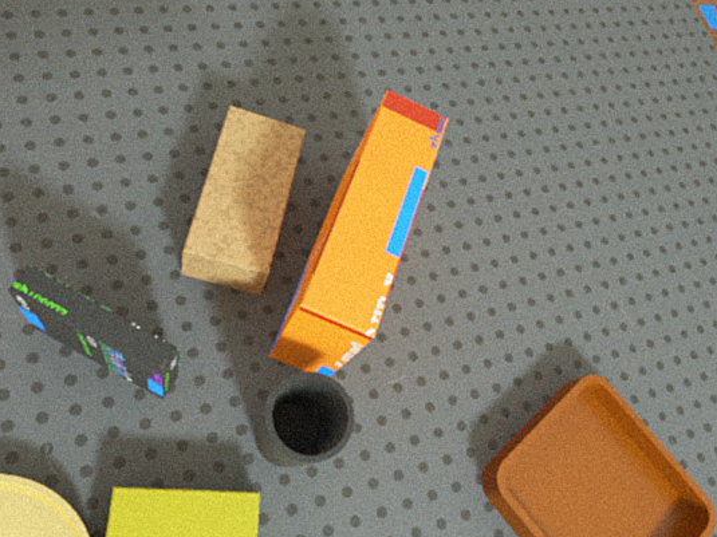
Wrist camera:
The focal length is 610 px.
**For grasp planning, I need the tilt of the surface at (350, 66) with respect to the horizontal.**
0°

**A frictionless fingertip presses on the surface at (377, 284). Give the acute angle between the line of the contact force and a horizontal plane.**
90°

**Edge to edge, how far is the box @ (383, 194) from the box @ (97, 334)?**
48 mm

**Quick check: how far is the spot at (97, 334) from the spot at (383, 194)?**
140 mm

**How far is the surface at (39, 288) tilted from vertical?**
90°

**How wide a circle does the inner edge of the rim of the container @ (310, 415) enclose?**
34 mm

